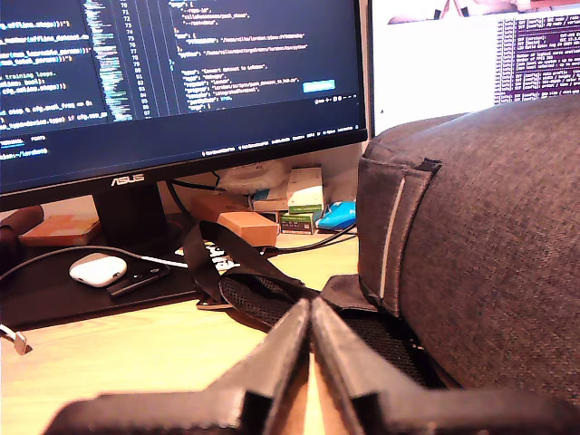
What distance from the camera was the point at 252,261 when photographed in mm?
462

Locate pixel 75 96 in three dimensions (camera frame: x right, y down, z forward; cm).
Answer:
(-22.8, -13.0, 42.6)

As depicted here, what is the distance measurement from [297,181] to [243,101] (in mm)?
146

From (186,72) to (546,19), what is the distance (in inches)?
17.52

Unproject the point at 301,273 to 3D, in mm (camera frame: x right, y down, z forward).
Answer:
(6, 60, 487)

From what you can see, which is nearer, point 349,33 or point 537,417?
point 537,417

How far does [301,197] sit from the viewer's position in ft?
1.897

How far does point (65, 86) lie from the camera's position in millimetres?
421

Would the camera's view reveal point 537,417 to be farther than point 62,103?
No

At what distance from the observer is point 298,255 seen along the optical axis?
535 mm

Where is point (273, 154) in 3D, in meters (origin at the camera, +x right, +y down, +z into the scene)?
(-0.030, -0.088, 0.529)

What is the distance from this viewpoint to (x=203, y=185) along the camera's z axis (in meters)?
0.619

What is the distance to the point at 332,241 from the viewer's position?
56.6cm

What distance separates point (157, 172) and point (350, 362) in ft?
1.418

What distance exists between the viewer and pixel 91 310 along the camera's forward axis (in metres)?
0.436

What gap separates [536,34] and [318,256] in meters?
0.391

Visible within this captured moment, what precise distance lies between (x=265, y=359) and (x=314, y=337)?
0.026m

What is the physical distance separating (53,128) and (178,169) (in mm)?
131

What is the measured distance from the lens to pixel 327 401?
0.103m

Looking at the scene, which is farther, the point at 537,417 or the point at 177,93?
the point at 177,93

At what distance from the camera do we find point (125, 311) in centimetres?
44.4
